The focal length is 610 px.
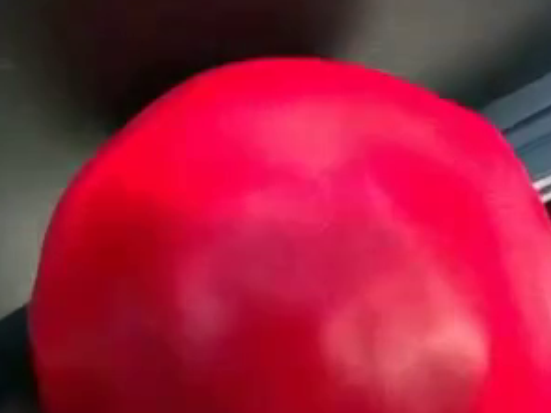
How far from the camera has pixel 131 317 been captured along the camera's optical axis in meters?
0.064

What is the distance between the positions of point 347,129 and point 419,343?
2.4 cm

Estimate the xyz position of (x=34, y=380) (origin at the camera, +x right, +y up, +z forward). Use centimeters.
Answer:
(-2.8, -2.0, 6.9)

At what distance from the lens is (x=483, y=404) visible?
2.51 inches

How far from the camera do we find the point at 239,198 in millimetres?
63

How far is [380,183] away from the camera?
0.064 meters

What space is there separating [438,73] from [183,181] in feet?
0.223

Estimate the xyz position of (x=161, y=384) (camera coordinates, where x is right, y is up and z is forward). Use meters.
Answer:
(-0.012, -0.018, 0.063)

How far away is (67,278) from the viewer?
6.8 centimetres

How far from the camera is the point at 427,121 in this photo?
70mm

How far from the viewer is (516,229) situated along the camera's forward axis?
6.9cm

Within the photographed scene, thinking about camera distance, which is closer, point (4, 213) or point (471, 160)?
point (471, 160)

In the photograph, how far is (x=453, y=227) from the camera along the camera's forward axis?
0.214 feet

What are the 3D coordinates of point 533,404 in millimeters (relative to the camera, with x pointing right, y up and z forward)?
(27, -21, 66)

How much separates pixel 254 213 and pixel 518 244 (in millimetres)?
30

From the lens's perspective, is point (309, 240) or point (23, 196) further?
point (23, 196)

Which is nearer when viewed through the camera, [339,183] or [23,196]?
[339,183]

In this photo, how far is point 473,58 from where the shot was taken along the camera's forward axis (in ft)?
0.374

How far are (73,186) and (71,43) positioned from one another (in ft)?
0.065
